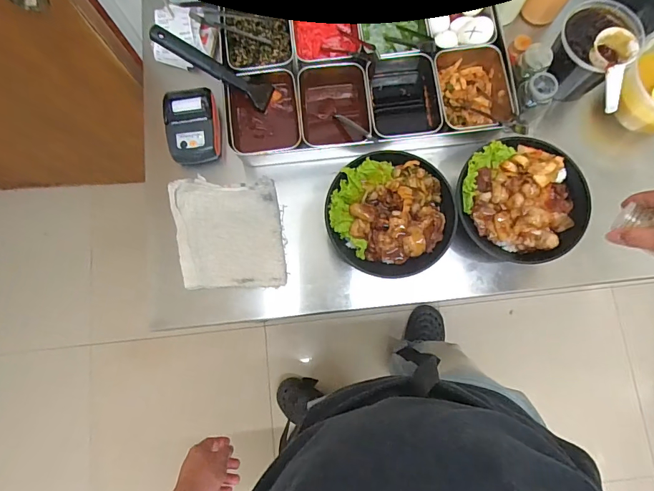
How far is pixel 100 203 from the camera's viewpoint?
143.2cm

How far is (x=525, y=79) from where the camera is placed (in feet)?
1.916

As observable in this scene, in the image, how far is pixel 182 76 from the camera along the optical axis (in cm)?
66.9

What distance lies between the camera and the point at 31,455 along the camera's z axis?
126.8cm

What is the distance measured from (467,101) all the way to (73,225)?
131.4 cm

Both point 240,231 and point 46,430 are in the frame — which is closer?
point 240,231

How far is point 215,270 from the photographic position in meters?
0.604

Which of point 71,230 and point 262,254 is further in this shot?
point 71,230

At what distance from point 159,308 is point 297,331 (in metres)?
0.706

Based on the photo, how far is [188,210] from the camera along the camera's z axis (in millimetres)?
622

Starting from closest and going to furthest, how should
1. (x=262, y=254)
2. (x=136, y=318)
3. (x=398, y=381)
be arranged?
(x=398, y=381) < (x=262, y=254) < (x=136, y=318)

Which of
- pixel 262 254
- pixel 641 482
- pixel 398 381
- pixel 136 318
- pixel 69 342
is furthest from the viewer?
pixel 136 318

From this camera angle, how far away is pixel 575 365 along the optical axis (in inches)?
53.71

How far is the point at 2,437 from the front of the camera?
4.048 feet

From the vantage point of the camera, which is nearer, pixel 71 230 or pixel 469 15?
pixel 469 15

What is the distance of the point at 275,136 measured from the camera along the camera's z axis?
2.075 ft

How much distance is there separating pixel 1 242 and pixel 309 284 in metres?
0.969

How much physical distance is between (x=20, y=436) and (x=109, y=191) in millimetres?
820

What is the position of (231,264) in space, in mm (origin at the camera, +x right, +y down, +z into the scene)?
(-143, 28, 609)

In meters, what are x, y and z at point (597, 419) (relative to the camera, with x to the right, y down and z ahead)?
(0.892, 0.574, 1.339)

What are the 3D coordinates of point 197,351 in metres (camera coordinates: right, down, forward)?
(-0.470, 0.382, 1.471)

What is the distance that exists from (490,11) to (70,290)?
4.927ft

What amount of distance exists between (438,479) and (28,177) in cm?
145.3
